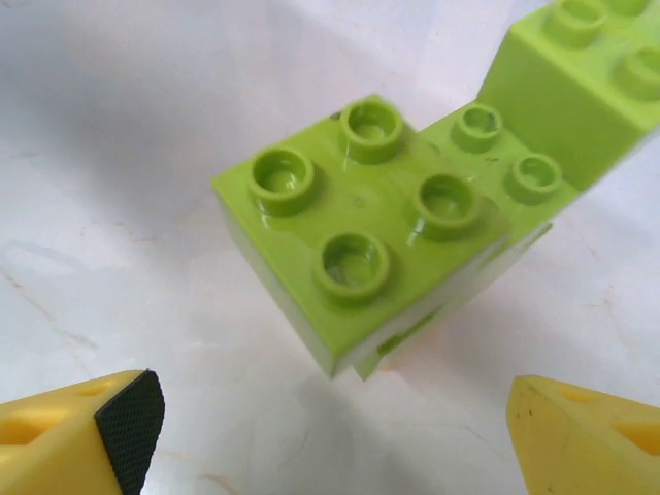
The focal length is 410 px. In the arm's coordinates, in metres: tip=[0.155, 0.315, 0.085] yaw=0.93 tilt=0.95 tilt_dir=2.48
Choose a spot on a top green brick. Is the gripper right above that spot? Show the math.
Top green brick: pixel (361, 227)
Spot straight below the gripper: (333, 392)
Gap right in the picture: about 0.002 m
Gap up in the picture: about 0.016 m
Picture right, in the arm's axes = (cos(yaw), sin(yaw)) = (cos(0.93), sin(0.93)) = (0.598, 0.802)
Picture up, in the arm's axes = (-sin(yaw), cos(yaw)) = (-0.802, 0.598)
Move = gap right * picture right + gap up * picture up = 0.002 * (0.598, 0.802) + 0.016 * (-0.802, 0.598) = (-0.012, 0.011) m
Goal = tip + move = (0.155, 0.315) + (-0.012, 0.011) = (0.143, 0.326) m
Length of the move = sqrt((-0.012)^2 + 0.011^2) = 0.016 m
Lined up (within 0.02 m)? 0.016 < 0.02, so yes
